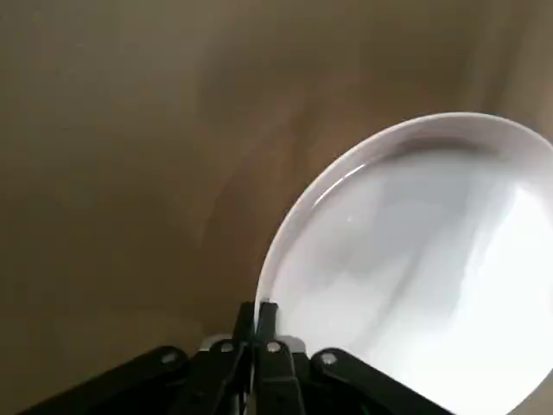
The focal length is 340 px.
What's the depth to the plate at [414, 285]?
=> The plate at [414, 285] sits about 16.8 cm away.
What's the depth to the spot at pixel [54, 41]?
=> The spot at pixel [54, 41] sits about 12.0 cm away.
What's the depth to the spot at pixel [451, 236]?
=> The spot at pixel [451, 236] sits about 16.5 cm away.
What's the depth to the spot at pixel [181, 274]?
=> The spot at pixel [181, 274] sits about 15.3 cm away.
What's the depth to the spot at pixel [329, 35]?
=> The spot at pixel [329, 35] sits about 13.7 cm away.
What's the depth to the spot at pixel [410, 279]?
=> The spot at pixel [410, 279] sits about 16.7 cm away.
